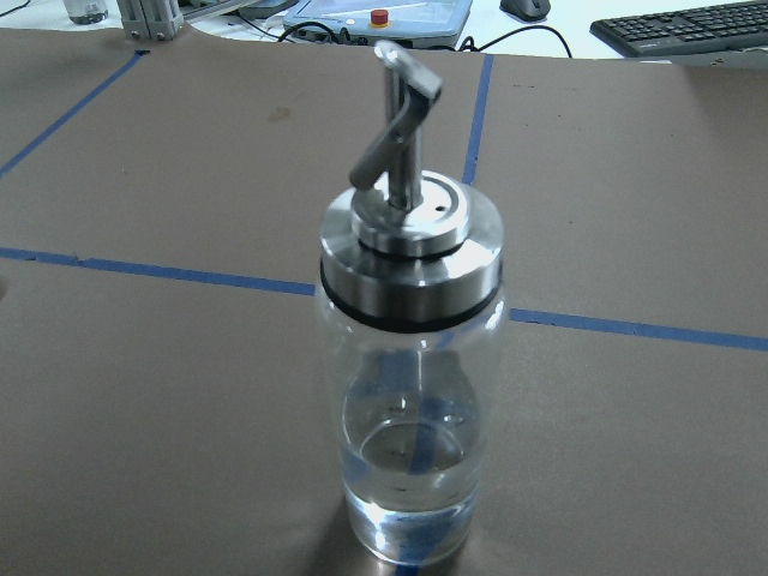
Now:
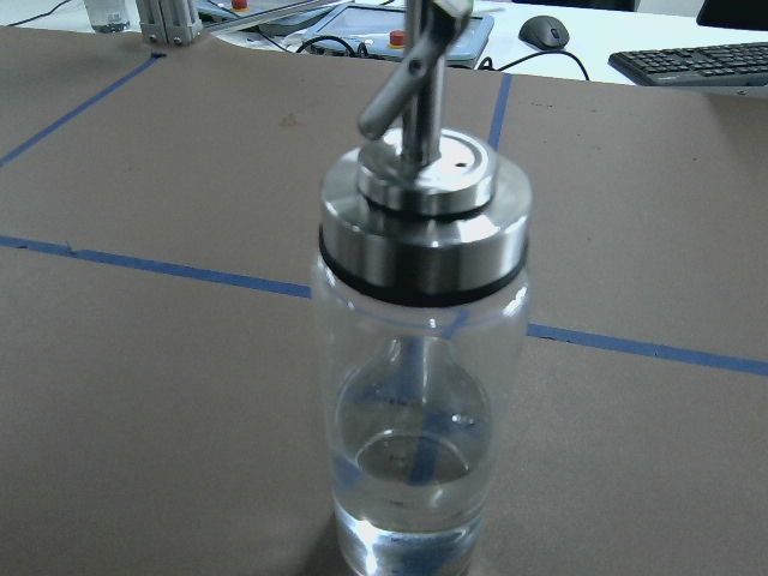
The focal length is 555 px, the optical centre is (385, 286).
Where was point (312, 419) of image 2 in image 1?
[319, 411]
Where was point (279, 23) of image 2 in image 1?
[258, 6]
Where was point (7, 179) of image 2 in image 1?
[8, 190]
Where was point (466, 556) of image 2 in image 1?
[464, 528]
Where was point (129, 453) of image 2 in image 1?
[153, 451]
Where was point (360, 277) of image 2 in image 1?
[356, 308]
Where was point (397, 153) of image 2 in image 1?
[385, 198]
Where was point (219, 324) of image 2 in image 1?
[225, 325]
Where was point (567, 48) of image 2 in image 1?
[548, 20]
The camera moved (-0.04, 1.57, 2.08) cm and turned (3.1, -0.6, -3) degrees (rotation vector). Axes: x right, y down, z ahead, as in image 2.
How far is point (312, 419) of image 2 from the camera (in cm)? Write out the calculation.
In image 1: (319, 411)
Lens distortion: small
Without the rotation = (319, 411) rotated by (-3.1, 0.6, 3) degrees = (317, 439)
Parallax in y = 439 − 419 = 20 px
Pixels from centre = 439 − 286 = 153 px
Depth = (focal length × move down − pixels from centre × move ahead) / parallax = (555 × 1.57 − 153 × 2.08) / 20 = (871.35 − 318.24) / 20 = 553.11 / 20 = 27.7 cm
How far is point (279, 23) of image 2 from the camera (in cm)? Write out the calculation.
In image 1: (258, 6)
Lens distortion: small
Without the rotation = (258, 6) rotated by (-3.1, 0.6, 3) degrees = (281, 37)
Parallax in y = 37 − 23 = 14 px
Pixels from centre = 37 − 286 = -249 px
Depth = (focal length × move down − pixels from centre × move ahead) / parallax = (555 × 1.57 − (-249) × 2.08) / 14 = (871.35 − (-517.92)) / 14 = 1389.27 / 14 = 99.2 cm
